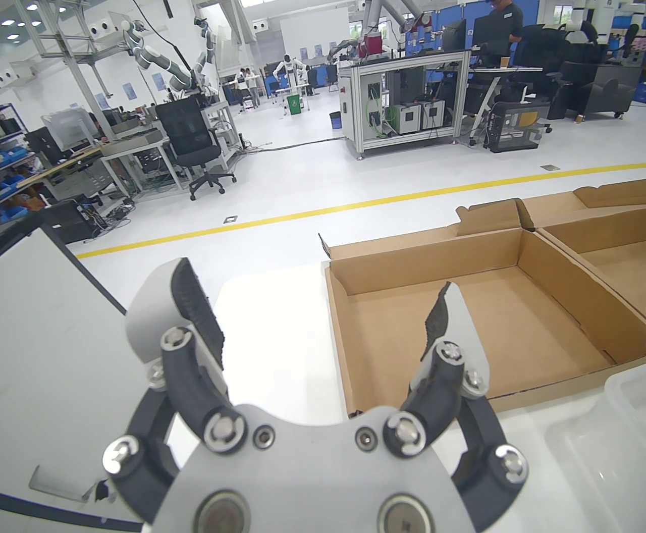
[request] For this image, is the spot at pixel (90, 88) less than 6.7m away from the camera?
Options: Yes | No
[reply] Yes
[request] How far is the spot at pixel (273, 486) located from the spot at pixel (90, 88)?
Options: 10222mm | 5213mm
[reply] 5213mm
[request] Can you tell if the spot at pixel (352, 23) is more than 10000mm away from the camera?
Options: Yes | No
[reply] No
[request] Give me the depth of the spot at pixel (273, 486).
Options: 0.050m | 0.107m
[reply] 0.050m
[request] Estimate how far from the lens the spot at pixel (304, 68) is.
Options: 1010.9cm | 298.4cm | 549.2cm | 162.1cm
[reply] 549.2cm
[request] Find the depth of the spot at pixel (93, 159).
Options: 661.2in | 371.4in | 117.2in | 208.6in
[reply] 117.2in
